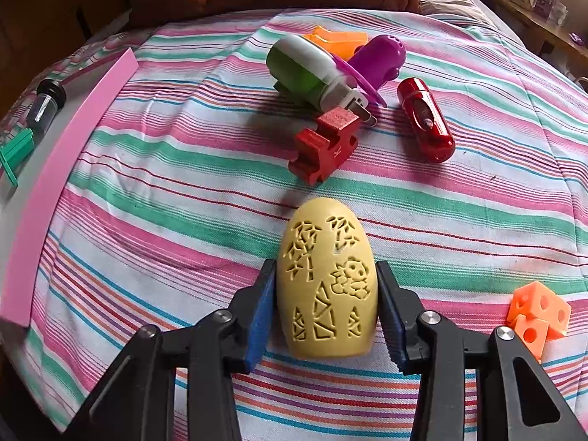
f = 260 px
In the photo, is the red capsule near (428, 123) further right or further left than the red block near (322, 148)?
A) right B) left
A

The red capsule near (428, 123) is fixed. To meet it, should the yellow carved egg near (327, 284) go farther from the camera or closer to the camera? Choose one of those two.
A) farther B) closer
A

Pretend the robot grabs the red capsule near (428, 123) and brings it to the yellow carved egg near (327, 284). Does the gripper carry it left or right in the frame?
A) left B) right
A

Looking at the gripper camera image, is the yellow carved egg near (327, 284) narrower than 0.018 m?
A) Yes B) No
B

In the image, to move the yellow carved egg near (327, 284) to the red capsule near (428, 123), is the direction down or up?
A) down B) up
B

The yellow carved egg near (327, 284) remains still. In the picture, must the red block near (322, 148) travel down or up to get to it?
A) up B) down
B

